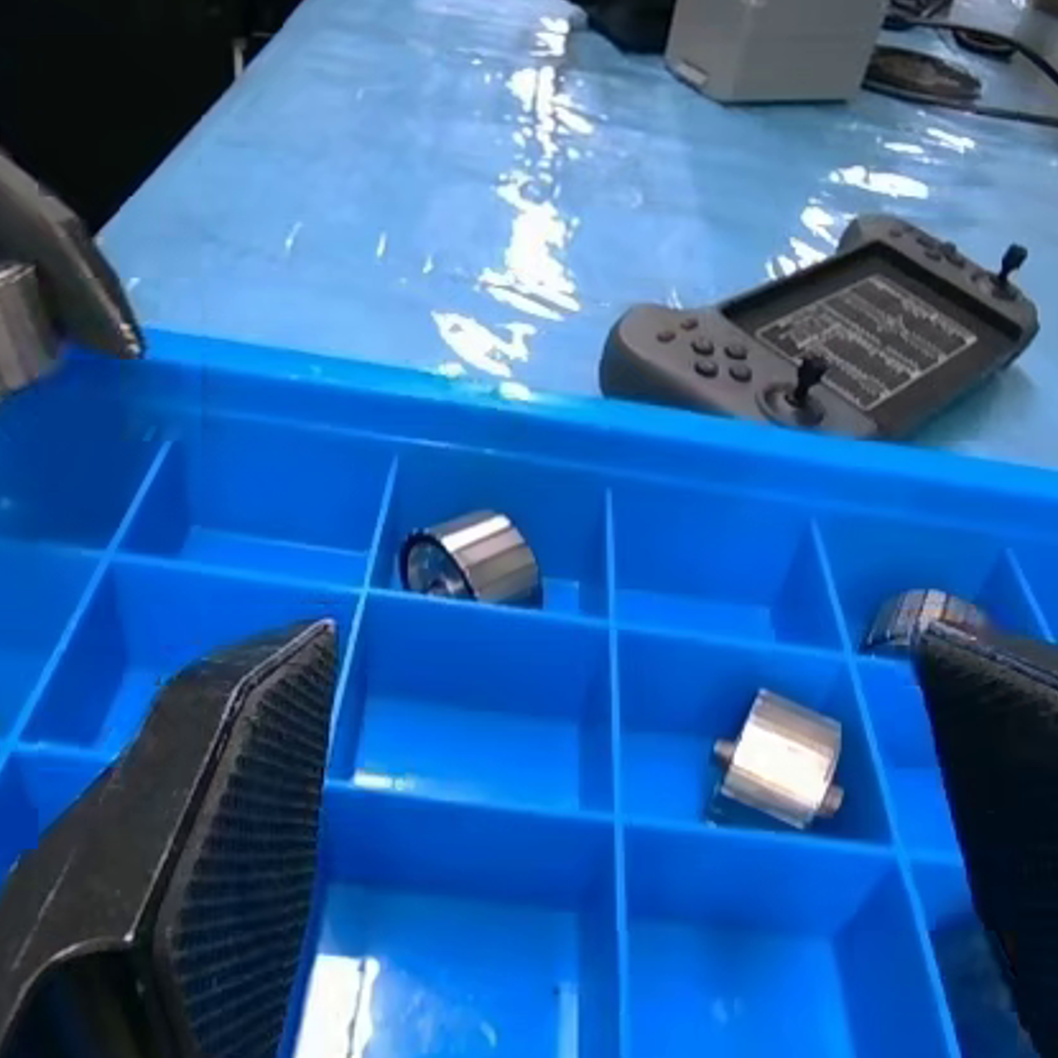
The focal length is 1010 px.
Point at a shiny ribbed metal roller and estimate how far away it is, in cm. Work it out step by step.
Location: (472, 557)
Opposite edges: (404, 549), (536, 561)
Size in the image = √((536 − 404)² + (561 − 549)²) = 133 px
Physical size ≈ 3.0 cm
Depth = focal length × physical size ÷ size in the image = 1010 × 3.0 ÷ 133 = 22.8 cm
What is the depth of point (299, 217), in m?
0.428
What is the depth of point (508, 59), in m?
0.641
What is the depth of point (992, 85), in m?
0.768
